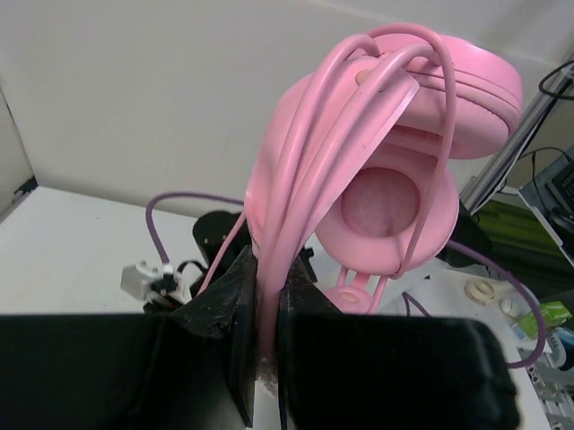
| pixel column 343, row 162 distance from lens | 10.5 centimetres. |
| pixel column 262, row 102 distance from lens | 69.5 centimetres. |
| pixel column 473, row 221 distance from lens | 43.9 centimetres. |
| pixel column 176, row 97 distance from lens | 70.7 centimetres. |
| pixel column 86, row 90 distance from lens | 71.7 centimetres. |
